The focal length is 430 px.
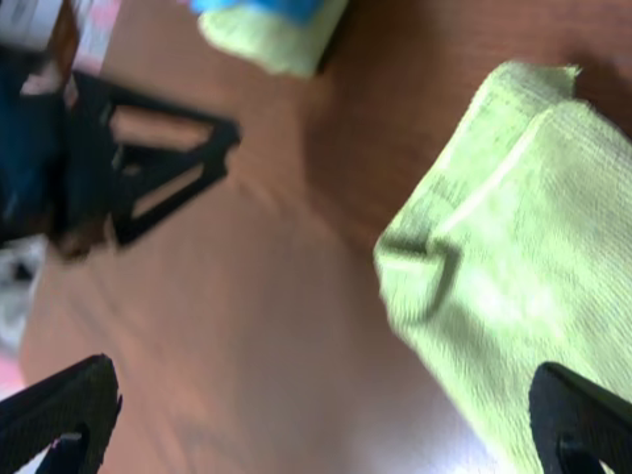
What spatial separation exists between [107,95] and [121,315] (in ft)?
1.16

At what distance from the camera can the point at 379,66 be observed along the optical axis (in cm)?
28.1

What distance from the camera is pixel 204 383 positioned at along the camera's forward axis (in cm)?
36.2

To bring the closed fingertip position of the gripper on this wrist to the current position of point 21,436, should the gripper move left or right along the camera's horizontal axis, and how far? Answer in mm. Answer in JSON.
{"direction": "left", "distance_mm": 47}

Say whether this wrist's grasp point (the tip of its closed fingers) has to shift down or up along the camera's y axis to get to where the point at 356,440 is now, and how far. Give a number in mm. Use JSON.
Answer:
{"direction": "down", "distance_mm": 87}

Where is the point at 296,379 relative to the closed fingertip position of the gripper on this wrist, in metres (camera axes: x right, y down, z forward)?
(-0.014, 0.063, 0.198)

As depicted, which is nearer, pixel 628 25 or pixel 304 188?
pixel 628 25

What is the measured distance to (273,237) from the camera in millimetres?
328

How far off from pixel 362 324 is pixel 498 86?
0.15m

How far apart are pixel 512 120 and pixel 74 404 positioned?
171 mm

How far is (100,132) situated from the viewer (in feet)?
0.62

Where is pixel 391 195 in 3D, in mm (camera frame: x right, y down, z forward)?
(46, -25, 261)

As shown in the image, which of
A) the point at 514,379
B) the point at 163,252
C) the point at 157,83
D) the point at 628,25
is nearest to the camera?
the point at 514,379

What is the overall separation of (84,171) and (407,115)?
0.18 m

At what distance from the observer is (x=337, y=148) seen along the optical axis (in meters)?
0.30

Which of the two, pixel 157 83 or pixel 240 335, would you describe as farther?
pixel 157 83

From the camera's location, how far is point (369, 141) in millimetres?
278

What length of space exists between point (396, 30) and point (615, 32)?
126mm

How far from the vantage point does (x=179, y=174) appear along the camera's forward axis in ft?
0.67

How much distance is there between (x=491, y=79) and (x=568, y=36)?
62mm

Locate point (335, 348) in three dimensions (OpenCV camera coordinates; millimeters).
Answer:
(12, 71, 274)

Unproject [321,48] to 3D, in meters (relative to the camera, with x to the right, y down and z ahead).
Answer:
(0.004, -0.136, 0.306)

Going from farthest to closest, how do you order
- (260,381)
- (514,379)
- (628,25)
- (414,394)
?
(260,381)
(414,394)
(628,25)
(514,379)

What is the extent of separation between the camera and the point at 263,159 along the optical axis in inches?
13.75

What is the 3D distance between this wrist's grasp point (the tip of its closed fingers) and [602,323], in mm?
110

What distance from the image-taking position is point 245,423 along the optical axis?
0.32 metres

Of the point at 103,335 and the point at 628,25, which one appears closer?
the point at 628,25
